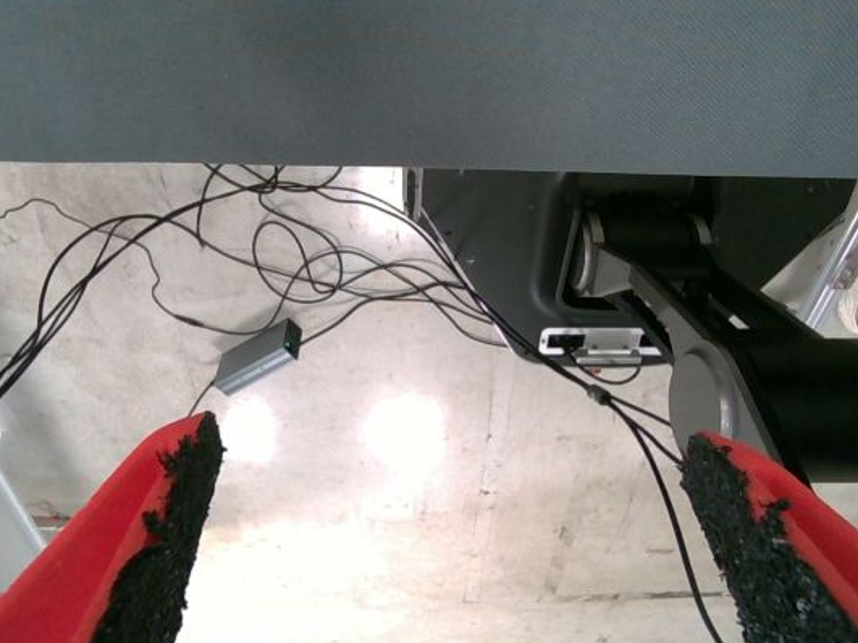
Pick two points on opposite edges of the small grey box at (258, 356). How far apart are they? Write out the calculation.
Actual size ~ 23.7 cm
Endpoints: (212, 382), (301, 332)
Apparent size = sqrt((301 - 212)**2 + (382 - 332)**2) = 102 px
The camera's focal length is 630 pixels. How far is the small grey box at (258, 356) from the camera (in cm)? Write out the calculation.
Distance = focal length * actual size / apparent size = 630 * 23.7 / 102 = 146.4 cm
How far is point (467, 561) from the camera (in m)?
2.139
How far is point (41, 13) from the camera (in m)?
0.179
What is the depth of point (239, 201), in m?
1.253
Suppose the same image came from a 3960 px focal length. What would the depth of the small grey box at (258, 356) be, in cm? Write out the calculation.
Distance = focal length * actual size / apparent size = 3960 * 23.7 / 102 = 920.1 cm
